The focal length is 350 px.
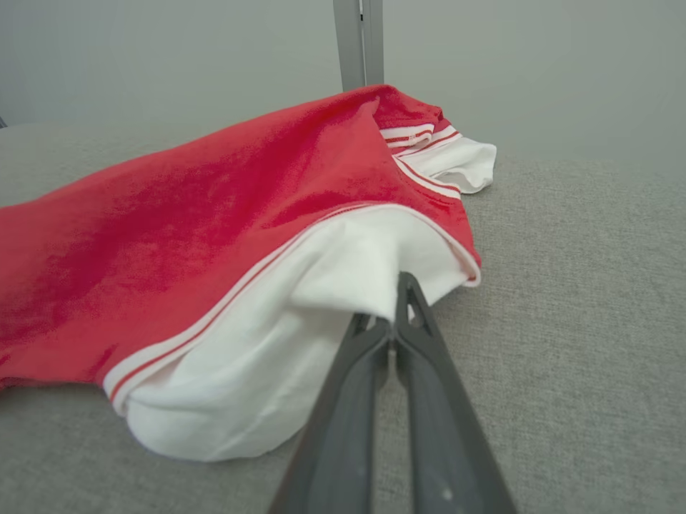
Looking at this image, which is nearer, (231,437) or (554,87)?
(231,437)

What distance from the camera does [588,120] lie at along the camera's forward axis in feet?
1.597

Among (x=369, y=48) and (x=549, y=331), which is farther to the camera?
(x=369, y=48)

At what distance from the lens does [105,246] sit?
15.6 centimetres

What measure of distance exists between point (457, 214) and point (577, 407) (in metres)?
0.113

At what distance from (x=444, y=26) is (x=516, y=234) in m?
0.424

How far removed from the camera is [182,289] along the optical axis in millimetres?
155

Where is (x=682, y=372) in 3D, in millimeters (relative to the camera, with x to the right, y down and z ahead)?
(137, 47, 127)

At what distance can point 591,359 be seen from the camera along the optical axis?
0.443ft

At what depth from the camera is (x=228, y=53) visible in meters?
0.622

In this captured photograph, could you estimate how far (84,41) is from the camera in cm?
70.9

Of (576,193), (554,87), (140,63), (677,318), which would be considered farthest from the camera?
(140,63)

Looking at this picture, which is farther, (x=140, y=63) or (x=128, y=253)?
(x=140, y=63)

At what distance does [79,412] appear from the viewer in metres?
0.148

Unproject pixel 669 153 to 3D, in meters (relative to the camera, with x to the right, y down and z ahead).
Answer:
(0.490, -0.157, 0.472)

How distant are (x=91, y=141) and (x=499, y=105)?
523 mm

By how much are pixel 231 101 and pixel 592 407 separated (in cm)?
73.2

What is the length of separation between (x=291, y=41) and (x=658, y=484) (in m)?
0.657

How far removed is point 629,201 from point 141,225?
0.928 ft

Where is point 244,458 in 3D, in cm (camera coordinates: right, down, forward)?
(-3.4, 7.1, 12.7)

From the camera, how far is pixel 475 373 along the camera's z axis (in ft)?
0.449

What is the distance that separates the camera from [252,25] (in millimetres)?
576

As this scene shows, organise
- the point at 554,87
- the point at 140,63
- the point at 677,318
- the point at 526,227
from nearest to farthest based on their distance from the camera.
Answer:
the point at 677,318 → the point at 526,227 → the point at 554,87 → the point at 140,63
